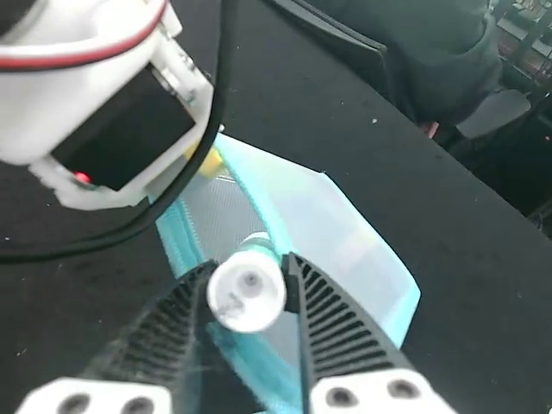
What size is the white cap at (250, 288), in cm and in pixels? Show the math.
Physical span ≈ 2.3 cm
Edge pixels: (222, 323), (274, 261)
Apparent span = √((274 - 222)² + (323 - 261)²) = 81 px
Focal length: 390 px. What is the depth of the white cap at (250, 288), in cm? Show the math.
Distance = focal length × physical span / apparent span = 390 × 2.3 / 81 = 11.1 cm
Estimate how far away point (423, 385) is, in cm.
7.6
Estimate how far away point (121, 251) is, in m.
0.243
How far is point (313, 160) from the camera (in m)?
0.341
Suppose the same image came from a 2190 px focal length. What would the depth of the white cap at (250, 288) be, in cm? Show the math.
Distance = focal length × physical span / apparent span = 2190 × 2.3 / 81 = 62.2 cm
